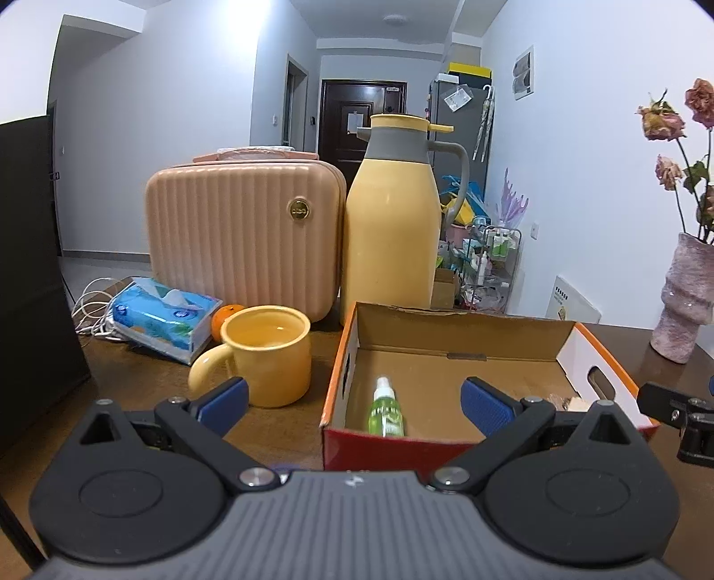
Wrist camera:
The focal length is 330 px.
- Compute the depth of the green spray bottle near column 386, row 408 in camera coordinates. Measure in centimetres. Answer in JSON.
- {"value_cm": 30.1}
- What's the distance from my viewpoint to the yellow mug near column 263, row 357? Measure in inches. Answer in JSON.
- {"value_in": 12.0}
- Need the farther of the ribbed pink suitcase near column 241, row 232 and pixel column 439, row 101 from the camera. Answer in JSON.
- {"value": "pixel column 439, row 101"}
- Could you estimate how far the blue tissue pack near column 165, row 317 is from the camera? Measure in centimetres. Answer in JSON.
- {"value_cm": 36.6}
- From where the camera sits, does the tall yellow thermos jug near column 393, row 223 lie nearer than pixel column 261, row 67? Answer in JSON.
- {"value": true}
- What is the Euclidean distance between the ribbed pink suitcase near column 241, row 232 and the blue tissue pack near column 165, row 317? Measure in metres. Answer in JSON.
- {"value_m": 0.153}
